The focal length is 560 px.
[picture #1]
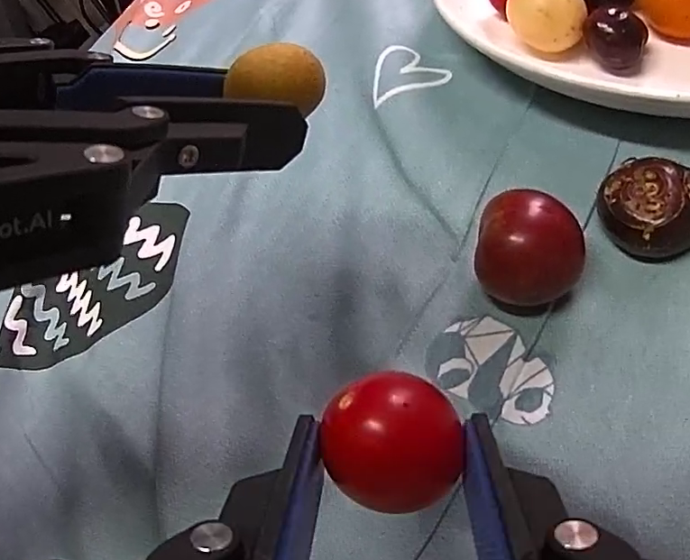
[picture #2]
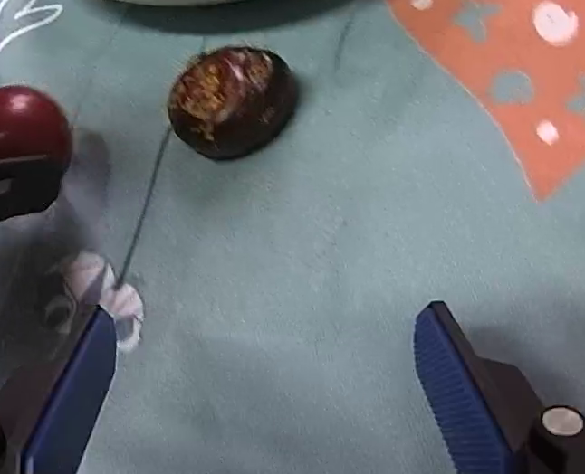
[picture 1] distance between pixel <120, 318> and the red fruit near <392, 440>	203 mm
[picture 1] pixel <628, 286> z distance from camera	178 mm
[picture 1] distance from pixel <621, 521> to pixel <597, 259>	94 mm
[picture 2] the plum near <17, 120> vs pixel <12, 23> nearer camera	the plum near <17, 120>
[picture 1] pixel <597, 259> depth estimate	188 mm
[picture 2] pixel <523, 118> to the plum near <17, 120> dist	160 mm
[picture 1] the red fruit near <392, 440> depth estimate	105 mm
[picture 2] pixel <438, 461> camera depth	135 mm
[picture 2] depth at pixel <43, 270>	191 mm
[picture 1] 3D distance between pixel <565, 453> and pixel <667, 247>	78 mm
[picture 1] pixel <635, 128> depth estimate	208 mm
